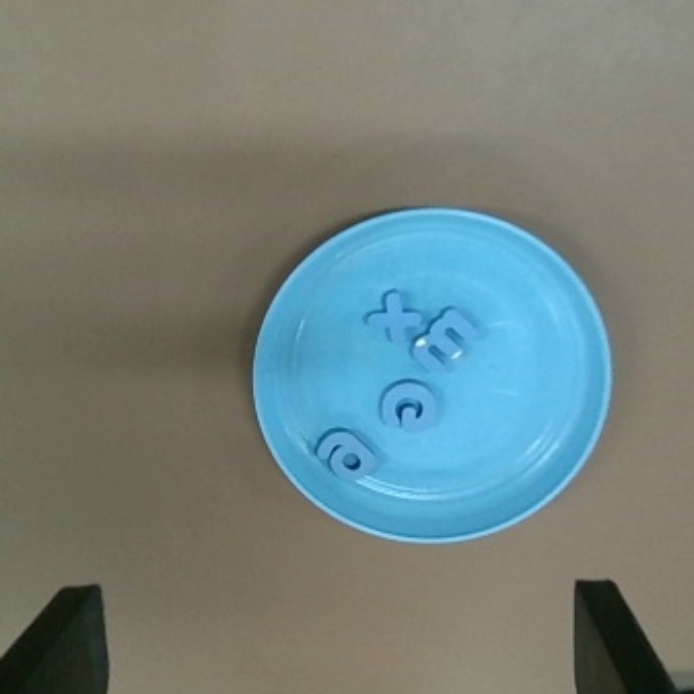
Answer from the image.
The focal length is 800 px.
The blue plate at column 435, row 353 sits 297 millimeters from the gripper's fingertips.
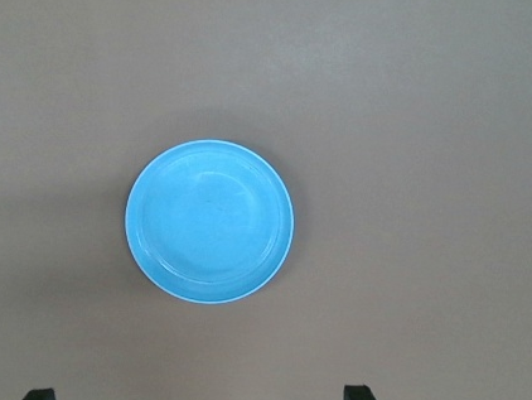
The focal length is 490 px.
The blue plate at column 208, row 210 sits 434 millimeters from the gripper's fingertips.
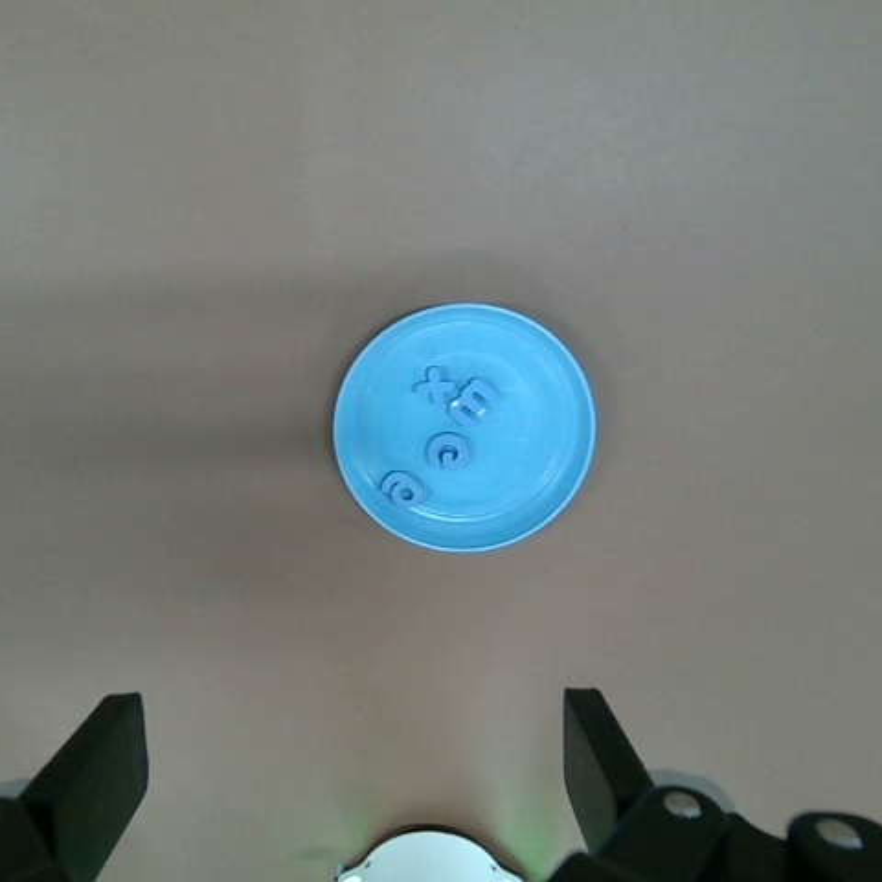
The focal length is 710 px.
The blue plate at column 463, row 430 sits 408 millimeters from the gripper's fingertips.
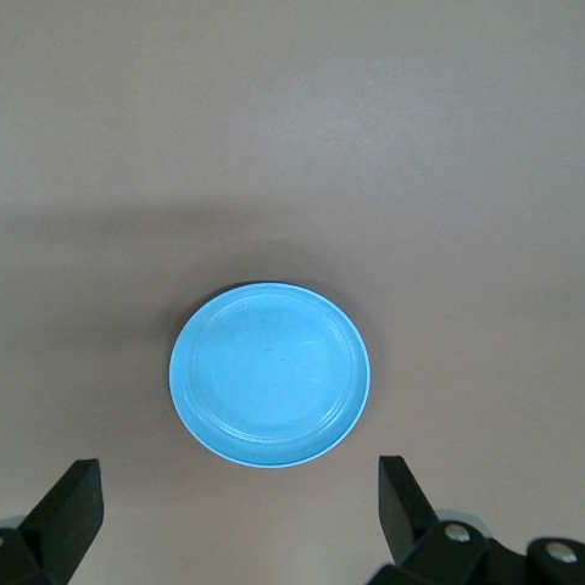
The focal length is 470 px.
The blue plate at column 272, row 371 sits 321 millimeters from the gripper's fingertips.
